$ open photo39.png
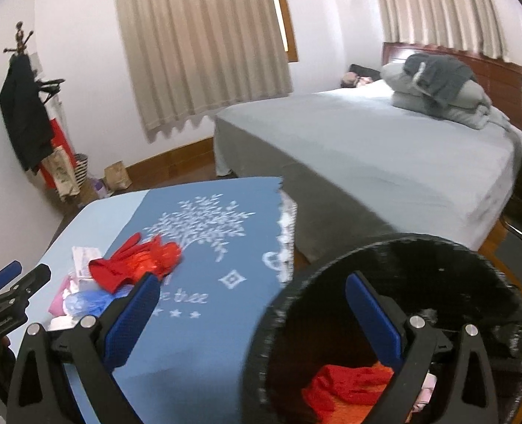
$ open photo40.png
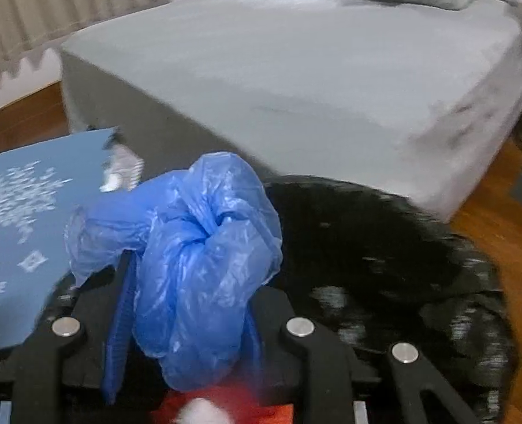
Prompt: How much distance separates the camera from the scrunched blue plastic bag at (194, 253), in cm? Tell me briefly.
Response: Somewhere near 11.1 centimeters.

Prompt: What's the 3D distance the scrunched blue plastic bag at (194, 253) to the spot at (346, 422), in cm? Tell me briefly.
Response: roughly 7.1 centimeters

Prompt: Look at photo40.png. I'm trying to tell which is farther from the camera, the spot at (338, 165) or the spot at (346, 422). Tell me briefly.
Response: The spot at (338, 165) is further.

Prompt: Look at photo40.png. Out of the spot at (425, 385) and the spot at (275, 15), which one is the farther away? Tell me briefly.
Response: The spot at (275, 15), I'd say.

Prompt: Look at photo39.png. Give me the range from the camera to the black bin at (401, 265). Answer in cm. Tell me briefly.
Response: Roughly 25.0 centimeters.

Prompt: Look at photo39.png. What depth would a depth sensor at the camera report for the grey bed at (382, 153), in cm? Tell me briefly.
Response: That's 59.1 centimeters.

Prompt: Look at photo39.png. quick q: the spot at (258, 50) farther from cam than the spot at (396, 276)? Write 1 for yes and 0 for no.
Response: 1

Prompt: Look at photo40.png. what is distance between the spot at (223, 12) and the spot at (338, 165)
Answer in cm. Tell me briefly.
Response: Approximately 104.4 centimeters.

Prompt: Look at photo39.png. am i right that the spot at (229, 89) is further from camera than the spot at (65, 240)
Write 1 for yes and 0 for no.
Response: 1

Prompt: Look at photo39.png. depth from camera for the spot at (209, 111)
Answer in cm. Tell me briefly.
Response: 200.5 centimeters or so.

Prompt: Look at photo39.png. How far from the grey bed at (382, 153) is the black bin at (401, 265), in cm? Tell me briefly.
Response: About 45.3 centimeters.

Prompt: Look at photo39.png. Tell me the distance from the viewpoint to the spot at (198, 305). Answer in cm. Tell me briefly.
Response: It's about 25.0 centimeters away.

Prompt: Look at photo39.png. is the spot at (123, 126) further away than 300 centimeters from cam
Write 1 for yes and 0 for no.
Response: 0

